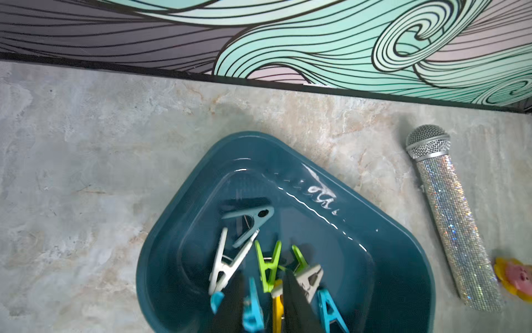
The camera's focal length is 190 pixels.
the glitter microphone forward offset from the jaw tips along the gripper's axis (centimetres) ... 12.8
the yellow peg L/R of the jaws ... right
side offset from the fingertips to the glitter microphone (centimetres; count right as positive) ... 25.6
